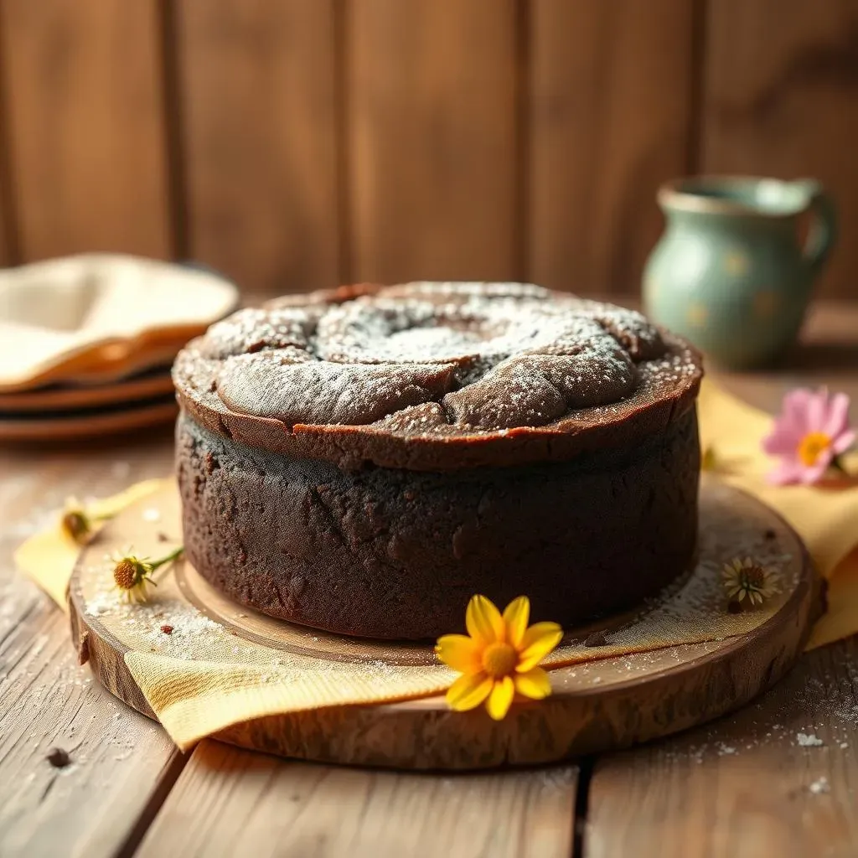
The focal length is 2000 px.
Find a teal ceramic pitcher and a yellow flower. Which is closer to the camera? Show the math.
Teal ceramic pitcher: pixel (738, 263), depth ≈ 99.9 cm
Yellow flower: pixel (498, 656), depth ≈ 62.0 cm
Depths: 62.0 < 99.9
Answer: yellow flower
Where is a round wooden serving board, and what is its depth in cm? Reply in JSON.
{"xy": [430, 721], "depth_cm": 61.7}
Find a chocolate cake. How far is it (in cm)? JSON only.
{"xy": [435, 455], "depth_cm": 64.6}
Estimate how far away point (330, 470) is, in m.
0.663
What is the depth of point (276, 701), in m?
0.623
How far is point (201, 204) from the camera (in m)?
1.201
